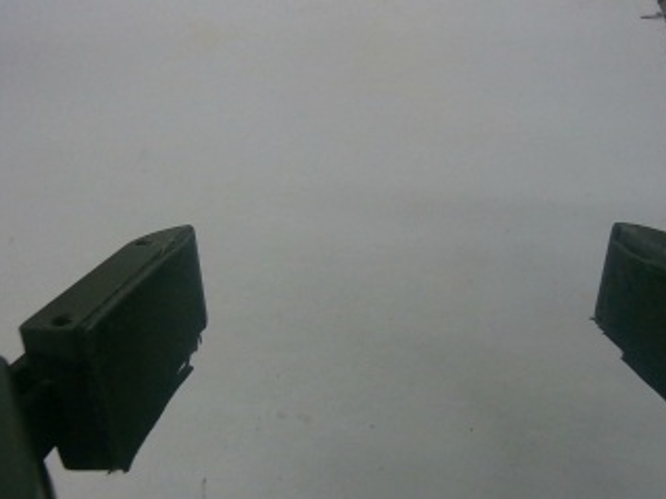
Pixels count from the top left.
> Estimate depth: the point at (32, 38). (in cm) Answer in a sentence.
The camera's distance to the point at (32, 38) comes out to 30.3 centimetres.
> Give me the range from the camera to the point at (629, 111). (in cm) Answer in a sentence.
The camera's distance to the point at (629, 111) comes out to 19.0 centimetres.
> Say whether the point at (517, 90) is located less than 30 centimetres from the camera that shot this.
yes
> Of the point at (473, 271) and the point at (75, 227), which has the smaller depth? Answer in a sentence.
For the point at (473, 271) versus the point at (75, 227), closer to the camera is the point at (473, 271).
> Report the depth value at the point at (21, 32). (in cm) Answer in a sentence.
Seen from the camera, the point at (21, 32) lies at a depth of 31.0 centimetres.
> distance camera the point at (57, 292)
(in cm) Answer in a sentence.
The image puts the point at (57, 292) at a depth of 18.1 centimetres.
